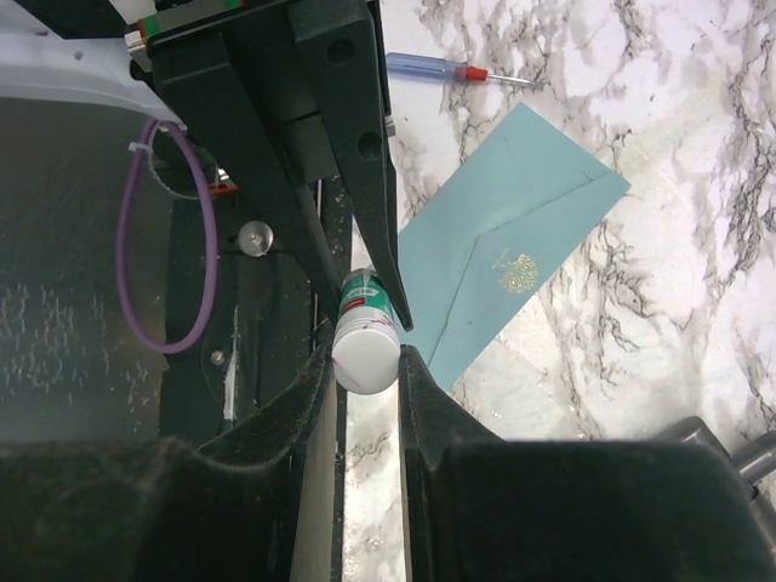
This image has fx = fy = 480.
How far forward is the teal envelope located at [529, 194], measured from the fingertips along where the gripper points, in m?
0.219 m or so.
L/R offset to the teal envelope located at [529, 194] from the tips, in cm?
Just about 11.5 cm right.
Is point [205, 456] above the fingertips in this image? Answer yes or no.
No.
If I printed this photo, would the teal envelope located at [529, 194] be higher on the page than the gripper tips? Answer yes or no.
Yes.
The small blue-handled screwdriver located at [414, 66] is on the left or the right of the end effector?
I'm going with right.
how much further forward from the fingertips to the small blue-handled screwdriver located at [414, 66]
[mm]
315 mm or so.
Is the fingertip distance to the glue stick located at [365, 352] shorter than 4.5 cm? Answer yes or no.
yes
